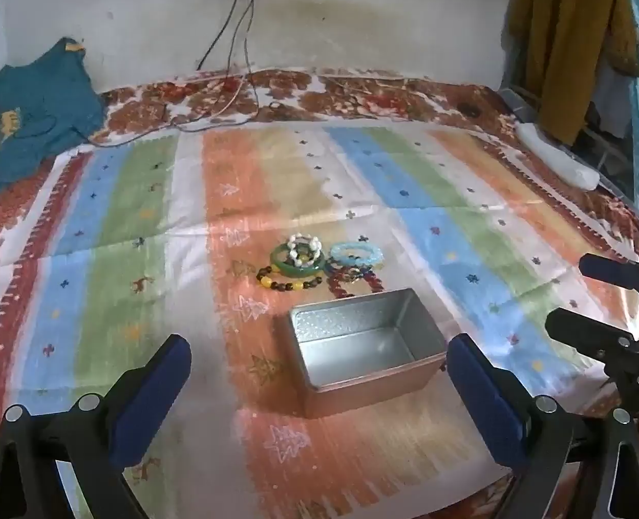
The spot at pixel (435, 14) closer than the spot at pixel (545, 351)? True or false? False
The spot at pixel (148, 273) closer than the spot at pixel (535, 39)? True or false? True
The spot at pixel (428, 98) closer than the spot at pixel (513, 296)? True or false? False
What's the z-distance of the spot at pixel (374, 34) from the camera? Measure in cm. 95.3 cm
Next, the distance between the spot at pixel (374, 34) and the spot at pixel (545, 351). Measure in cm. 115.7 cm
